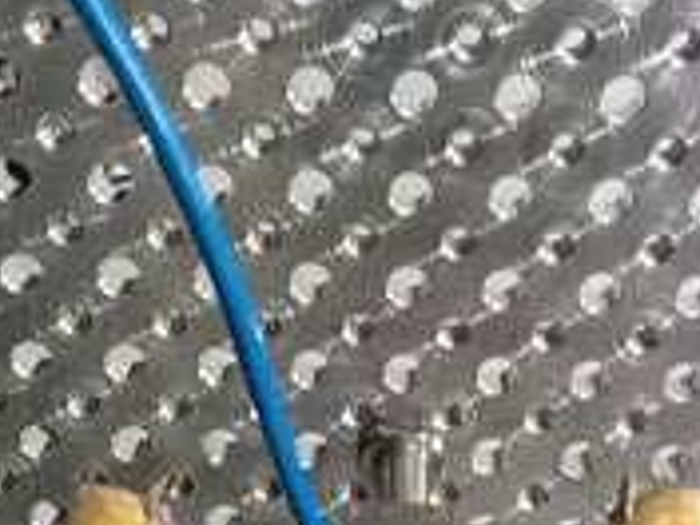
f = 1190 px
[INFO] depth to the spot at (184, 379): 25.6 centimeters.
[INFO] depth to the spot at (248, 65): 23.0 centimeters.
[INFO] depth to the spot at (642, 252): 24.2 centimeters.
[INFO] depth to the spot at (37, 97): 23.4 centimeters.
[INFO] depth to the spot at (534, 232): 24.0 centimeters.
